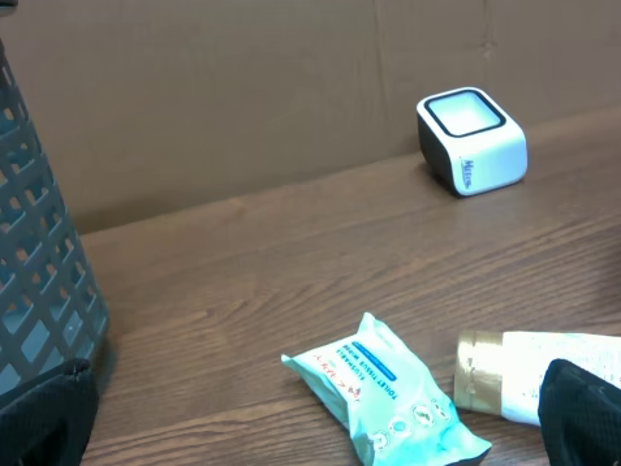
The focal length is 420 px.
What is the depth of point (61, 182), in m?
0.612
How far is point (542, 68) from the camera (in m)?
0.586
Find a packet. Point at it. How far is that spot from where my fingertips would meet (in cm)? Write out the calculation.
Where the fingertips would meet: at (307, 382), depth ~ 9.5 cm
Packet: at (366, 375), depth ~ 26.0 cm
Ahead = object depth - fingertip depth = 26.0 - 9.5 = 16.5 cm
Right of the fingertips ~ 3.5 cm
Down from the fingertips ~ 5.4 cm
Total distance = sqrt(ahead**2 + right**2 + down**2) = sqrt(16.5**2 + 3.5**2 + 5.4**2) = 17.7 cm
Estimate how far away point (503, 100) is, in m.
0.604
